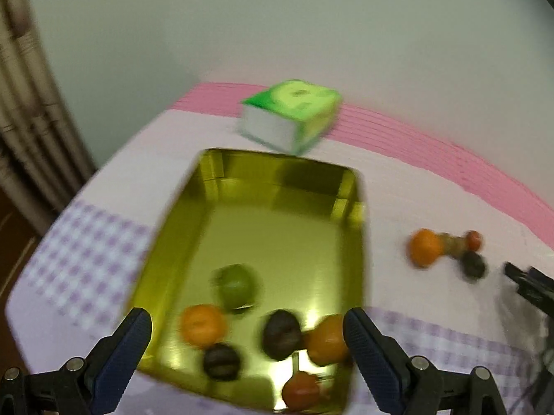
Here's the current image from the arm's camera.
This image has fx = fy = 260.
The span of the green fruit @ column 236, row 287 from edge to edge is 35 millimeters.
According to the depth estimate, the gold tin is 302 millimeters from the camera.
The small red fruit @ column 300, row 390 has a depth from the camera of 158 millimeters.
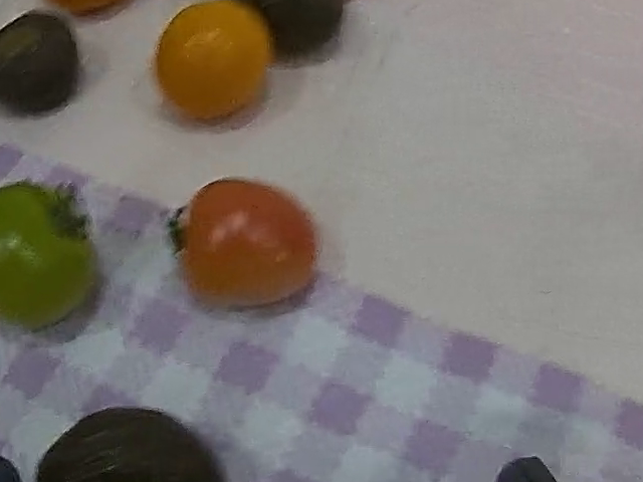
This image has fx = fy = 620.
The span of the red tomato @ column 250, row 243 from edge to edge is 36 millimeters.
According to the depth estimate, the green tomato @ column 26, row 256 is 144 millimeters from the camera.
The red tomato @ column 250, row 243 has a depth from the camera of 148 millimeters.
